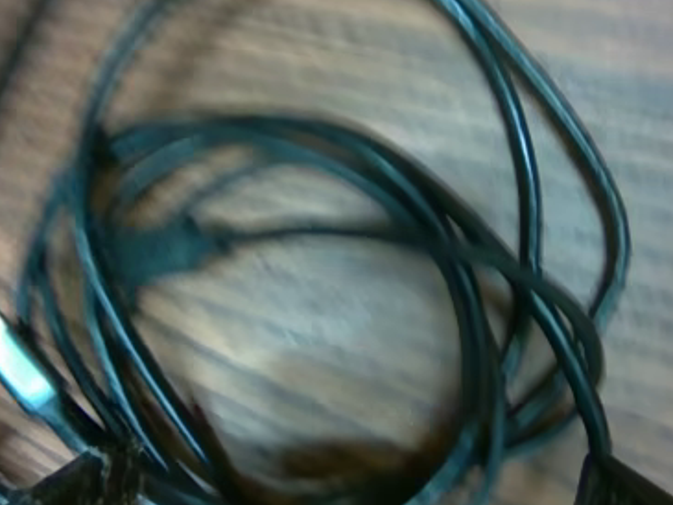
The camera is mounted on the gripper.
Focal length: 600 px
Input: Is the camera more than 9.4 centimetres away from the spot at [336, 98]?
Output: yes
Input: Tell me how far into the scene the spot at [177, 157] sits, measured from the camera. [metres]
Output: approx. 0.166 metres
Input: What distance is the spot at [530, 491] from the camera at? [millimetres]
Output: approx. 148 millimetres
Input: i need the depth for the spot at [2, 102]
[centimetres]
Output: approx. 17.6 centimetres
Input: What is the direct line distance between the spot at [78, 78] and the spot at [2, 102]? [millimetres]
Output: approx. 24 millimetres
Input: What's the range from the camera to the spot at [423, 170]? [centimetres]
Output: approx. 15.5 centimetres
